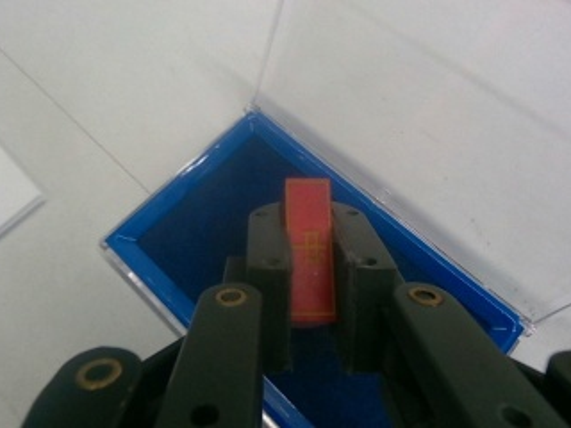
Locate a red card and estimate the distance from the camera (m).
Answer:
[311, 248], 0.091 m

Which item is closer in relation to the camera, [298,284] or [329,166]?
[298,284]

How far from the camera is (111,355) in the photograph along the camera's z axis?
2.34 inches

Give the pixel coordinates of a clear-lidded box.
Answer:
(186, 232)

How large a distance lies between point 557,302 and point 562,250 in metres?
0.023

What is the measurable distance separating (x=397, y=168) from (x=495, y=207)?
4.5 centimetres

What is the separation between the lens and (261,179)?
0.515ft

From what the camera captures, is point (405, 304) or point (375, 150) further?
point (375, 150)

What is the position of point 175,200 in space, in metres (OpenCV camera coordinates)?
(-0.043, -0.005, 0.152)

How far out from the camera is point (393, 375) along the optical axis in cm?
7.2

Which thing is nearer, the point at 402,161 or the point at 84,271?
the point at 84,271

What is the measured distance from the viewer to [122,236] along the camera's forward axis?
0.145 metres

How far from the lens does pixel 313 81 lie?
0.194 m

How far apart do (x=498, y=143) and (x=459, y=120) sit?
20 millimetres

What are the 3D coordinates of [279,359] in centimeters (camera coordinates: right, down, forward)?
(-0.1, 3.0, 7.9)

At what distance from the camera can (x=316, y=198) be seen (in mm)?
95

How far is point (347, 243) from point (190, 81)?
0.474 feet

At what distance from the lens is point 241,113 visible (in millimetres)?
186

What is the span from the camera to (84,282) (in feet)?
0.506
